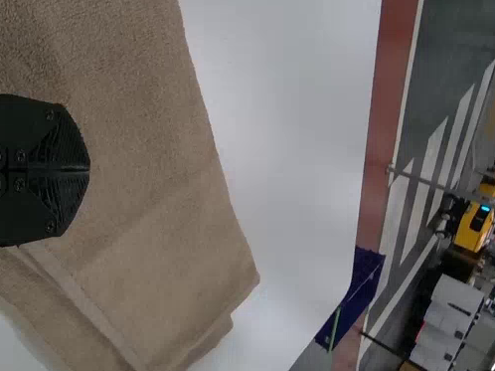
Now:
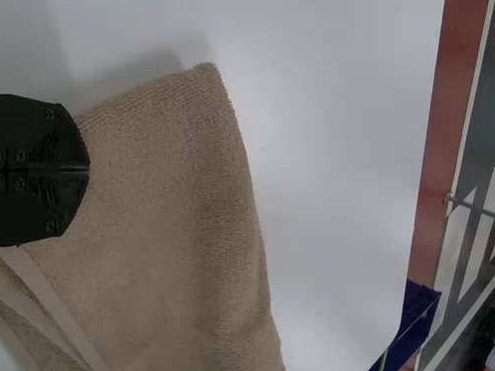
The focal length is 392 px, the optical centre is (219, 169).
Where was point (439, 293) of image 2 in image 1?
[384, 257]
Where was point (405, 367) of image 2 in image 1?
[354, 327]
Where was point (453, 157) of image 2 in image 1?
[393, 130]
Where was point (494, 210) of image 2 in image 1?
[429, 178]
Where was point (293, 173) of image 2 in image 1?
[256, 139]
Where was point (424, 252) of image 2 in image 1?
[370, 220]
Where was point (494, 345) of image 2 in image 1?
[431, 301]
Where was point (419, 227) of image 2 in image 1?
[365, 197]
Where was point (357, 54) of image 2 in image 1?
[309, 28]
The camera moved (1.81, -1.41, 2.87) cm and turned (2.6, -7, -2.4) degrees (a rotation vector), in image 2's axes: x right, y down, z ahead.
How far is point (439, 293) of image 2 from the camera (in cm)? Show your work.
In image 1: (384, 257)
Lens distortion: small
Without the rotation = (384, 257) rotated by (-2.6, 7, 2.4) degrees = (442, 290)
Parallax in x = 442 - 439 = 3 px, too small to triangulate
Depth by eye ≈ 209.2 cm
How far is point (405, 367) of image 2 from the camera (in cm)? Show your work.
In image 1: (354, 327)
Lens distortion: small
Without the rotation = (354, 327) rotated by (-2.6, 7, 2.4) degrees = (406, 364)
Parallax in y = 364 - 367 = -3 px, too small to triangulate
Depth by eye ≈ 472.0 cm
